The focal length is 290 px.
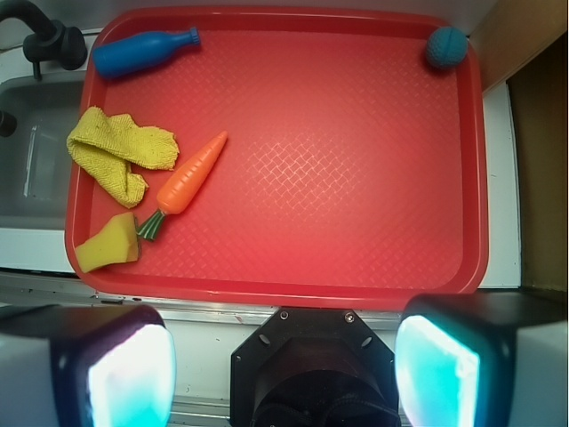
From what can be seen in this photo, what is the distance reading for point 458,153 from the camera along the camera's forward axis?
11.39 inches

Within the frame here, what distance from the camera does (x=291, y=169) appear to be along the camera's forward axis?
29.2cm

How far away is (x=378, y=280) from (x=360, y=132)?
0.482 feet

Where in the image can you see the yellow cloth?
(120,151)

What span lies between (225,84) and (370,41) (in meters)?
0.162

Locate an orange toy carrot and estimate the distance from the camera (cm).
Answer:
(190, 179), 27.9 cm

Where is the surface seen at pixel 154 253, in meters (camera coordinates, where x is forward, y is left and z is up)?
(0.287, 0.114, -0.036)

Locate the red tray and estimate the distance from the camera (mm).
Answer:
[356, 179], 289 mm

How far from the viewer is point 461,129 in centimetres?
28.9

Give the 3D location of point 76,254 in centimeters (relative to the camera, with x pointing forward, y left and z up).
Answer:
(27.1, 18.5, -3.5)

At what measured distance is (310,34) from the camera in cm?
30.5

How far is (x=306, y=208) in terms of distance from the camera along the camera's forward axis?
0.288 meters

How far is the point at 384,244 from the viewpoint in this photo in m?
0.282

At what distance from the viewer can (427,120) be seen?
0.959 feet

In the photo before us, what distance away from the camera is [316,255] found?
0.928ft

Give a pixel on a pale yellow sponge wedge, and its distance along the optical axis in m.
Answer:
[105, 247], 0.267 m

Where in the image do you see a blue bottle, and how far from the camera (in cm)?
(141, 52), 28.8 cm

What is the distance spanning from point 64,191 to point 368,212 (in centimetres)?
32.4

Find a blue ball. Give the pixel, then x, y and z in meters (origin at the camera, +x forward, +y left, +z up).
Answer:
(444, 48), at (0.270, -0.171, 0.166)

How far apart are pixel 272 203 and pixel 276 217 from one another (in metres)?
0.014
